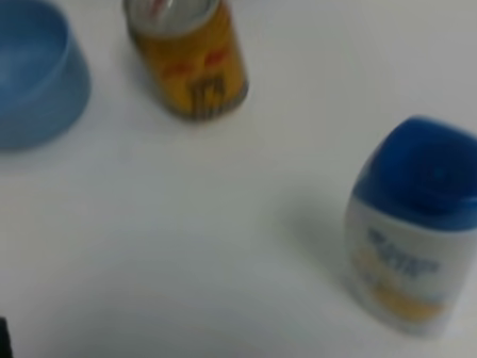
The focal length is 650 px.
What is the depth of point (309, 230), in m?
0.40
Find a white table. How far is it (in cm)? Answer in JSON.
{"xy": [199, 295], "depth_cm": 38.8}
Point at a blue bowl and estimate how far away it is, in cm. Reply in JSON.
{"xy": [6, 69], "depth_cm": 49.1}
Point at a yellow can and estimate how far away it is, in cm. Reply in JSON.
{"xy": [185, 41], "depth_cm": 38.5}
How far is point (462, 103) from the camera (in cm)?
44.5
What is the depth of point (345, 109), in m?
0.45
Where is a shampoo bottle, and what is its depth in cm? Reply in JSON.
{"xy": [422, 224], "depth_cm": 23.9}
